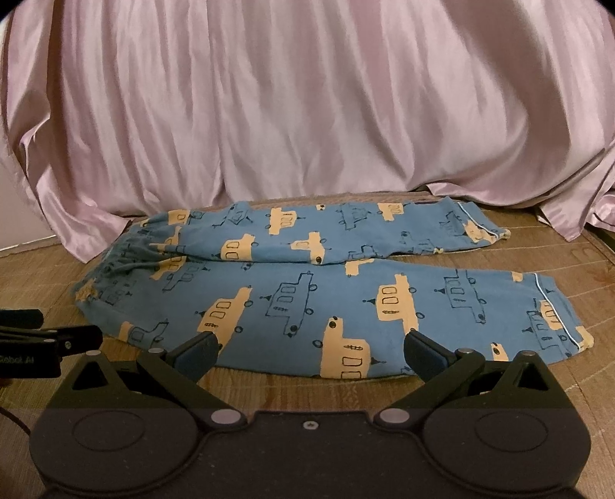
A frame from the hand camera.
what depth is point (384, 113) at
Use a full sentence.
The distance from the camera to point (384, 113) comes out to 47.3 centimeters.
Could you tell me how far apart point (384, 113) and point (307, 357) really are? Use a full sentence.
The vector from point (384, 113) to point (307, 357) has a length of 45.6 centimeters.
Give me the depth of point (509, 365). Use a full sentence.
The distance from the camera to point (509, 365) comes out to 7.0 centimeters.
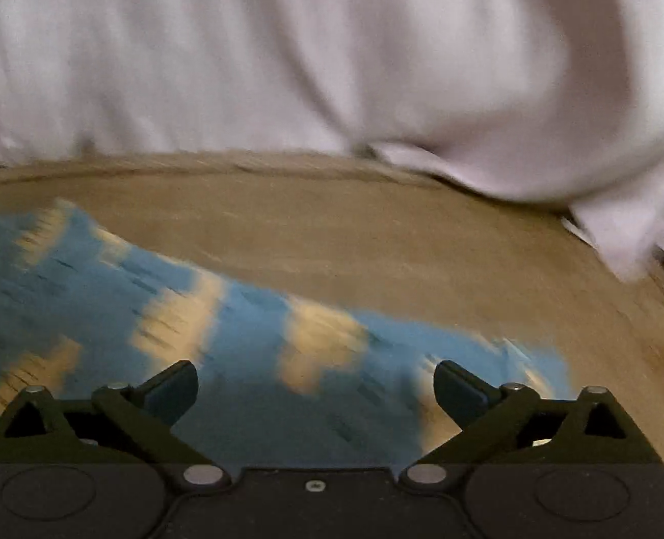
what depth is point (31, 166) at
Use a full sentence.
The distance from the camera to point (31, 166) comes out to 42.2 centimeters.
Could you tell me how far apart point (324, 223) and point (185, 235) really are? Use a full sentence.
The vector from point (324, 223) to point (185, 235) has a length of 12.6 centimeters.
Give me the depth of point (596, 229). Use a full sentence.
The distance from the camera to point (596, 229) comes out to 35.7 centimeters.
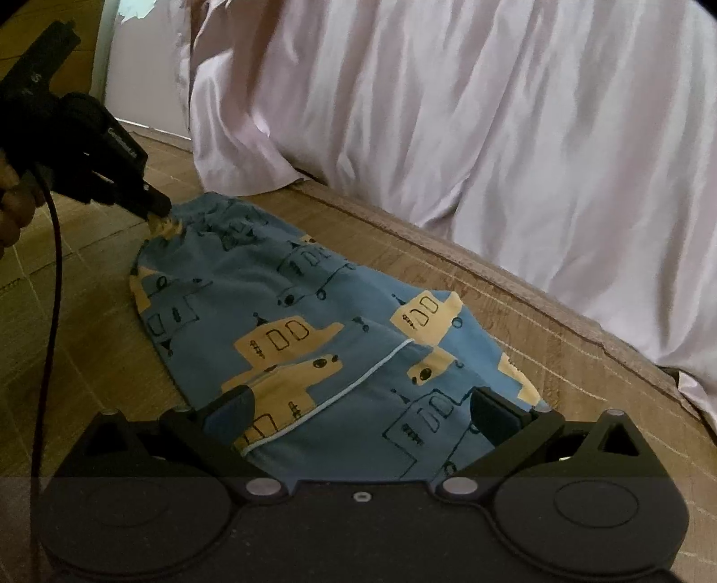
what depth is point (339, 421) at
Use a full sentence.
The distance from the camera to point (339, 421) comes out to 16.8 centimeters.
Could you tell me how far apart point (418, 363) and point (339, 421) really are? Use a full sentence.
The vector from point (418, 363) to point (339, 421) has a length of 6.7 centimeters.
Give me the depth of point (567, 328). Use a full sentence.
The distance from the camera to point (567, 328) comes out to 32.7 centimeters.
